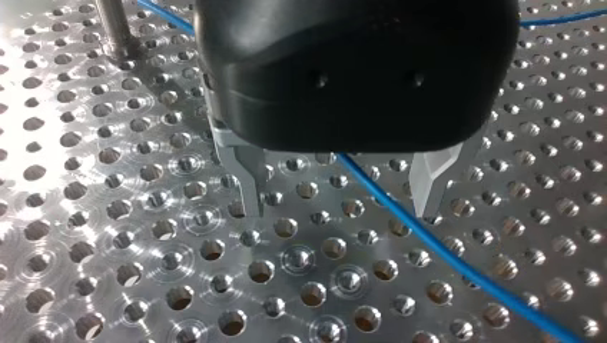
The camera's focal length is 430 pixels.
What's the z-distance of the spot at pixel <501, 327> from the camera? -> Maybe 0.149 meters.
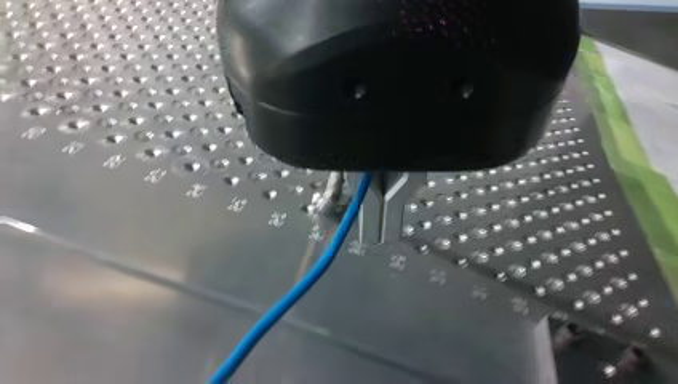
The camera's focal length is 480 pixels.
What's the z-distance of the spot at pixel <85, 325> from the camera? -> Maybe 0.162 meters.
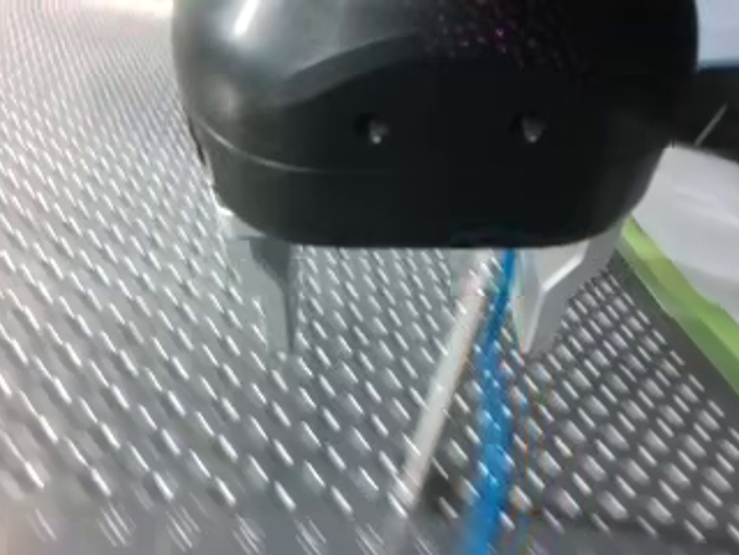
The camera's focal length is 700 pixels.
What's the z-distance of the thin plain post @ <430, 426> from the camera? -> Maybe 0.238 meters.
